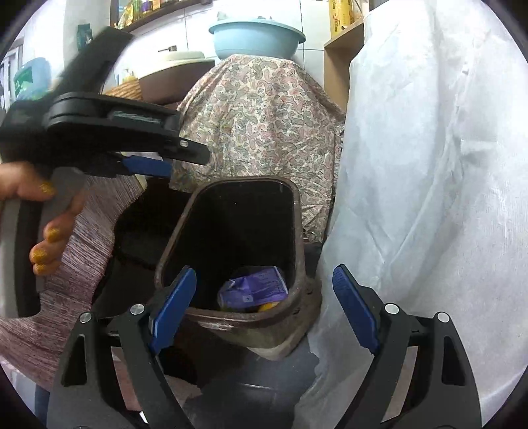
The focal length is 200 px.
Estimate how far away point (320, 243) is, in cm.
78.2
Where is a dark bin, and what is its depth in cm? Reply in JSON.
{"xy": [235, 222], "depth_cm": 47.9}
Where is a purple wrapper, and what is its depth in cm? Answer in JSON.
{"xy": [264, 286], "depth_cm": 46.6}
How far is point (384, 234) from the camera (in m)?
0.21
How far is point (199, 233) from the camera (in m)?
0.39
